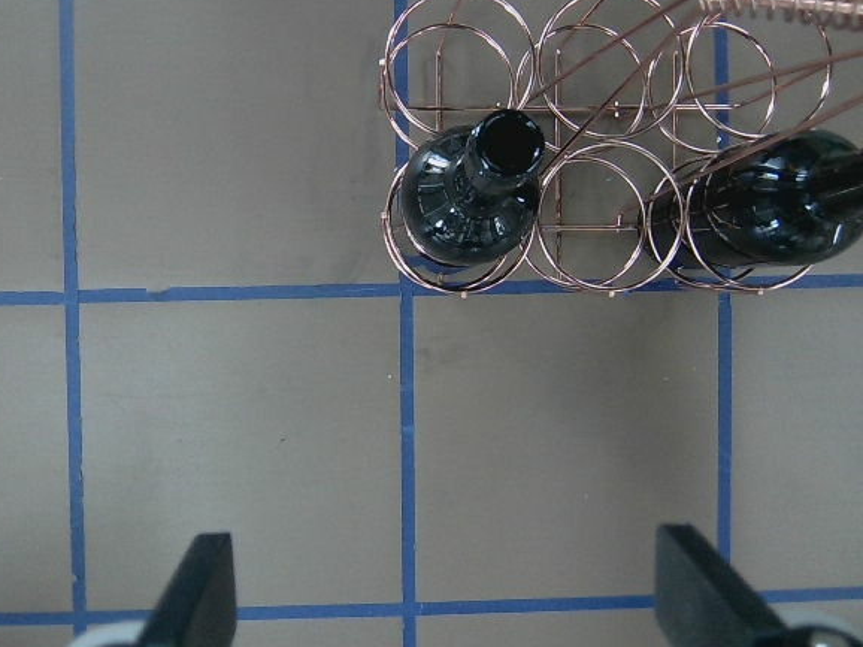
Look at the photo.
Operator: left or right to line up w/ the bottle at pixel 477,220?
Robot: right
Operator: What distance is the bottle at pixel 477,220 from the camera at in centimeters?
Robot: 33.4 cm
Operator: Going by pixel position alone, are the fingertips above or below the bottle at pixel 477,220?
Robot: below
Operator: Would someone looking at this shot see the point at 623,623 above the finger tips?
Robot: no
